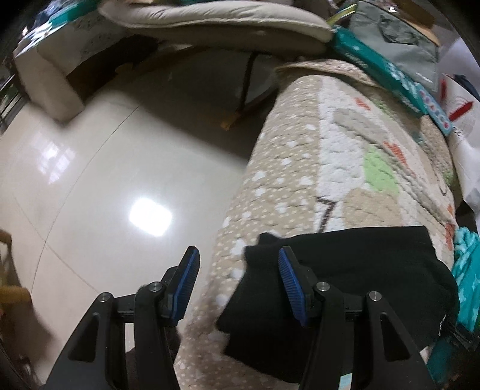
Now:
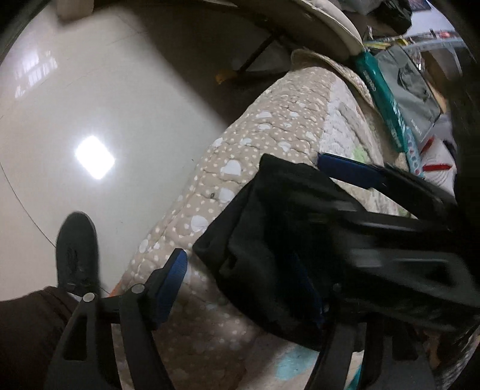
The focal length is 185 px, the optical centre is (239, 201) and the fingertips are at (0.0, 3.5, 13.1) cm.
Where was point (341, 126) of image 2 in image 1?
[341, 142]
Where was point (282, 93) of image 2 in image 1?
[273, 135]
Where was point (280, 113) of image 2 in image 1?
[272, 167]
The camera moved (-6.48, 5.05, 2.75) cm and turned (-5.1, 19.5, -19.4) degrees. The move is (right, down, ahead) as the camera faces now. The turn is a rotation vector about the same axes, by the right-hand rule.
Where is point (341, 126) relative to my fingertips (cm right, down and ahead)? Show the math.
Match in image 1: (341, 142)
Lens distortion: too large to triangulate
Depth ≈ 21.4 cm
Right of the camera ≈ 14.3 cm
Down from the camera ≈ -10.5 cm
From the fingertips = (right, down, depth) - fingertips = (14.3, -10.5, 21.4) - (0.0, 3.5, 13.1) = (14.3, -14.0, 8.3) cm
Between the fingers? no
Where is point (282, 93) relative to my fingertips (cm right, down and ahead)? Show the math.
Match in image 1: (273, 135)
Lens distortion: too large to triangulate
Depth ≈ 20.1 cm
Right of the camera ≈ 5.5 cm
Down from the camera ≈ -13.8 cm
From the fingertips = (right, down, depth) - fingertips = (5.5, -13.8, 20.1) - (0.0, 3.5, 13.1) = (5.5, -17.3, 7.0) cm
Between the fingers? no
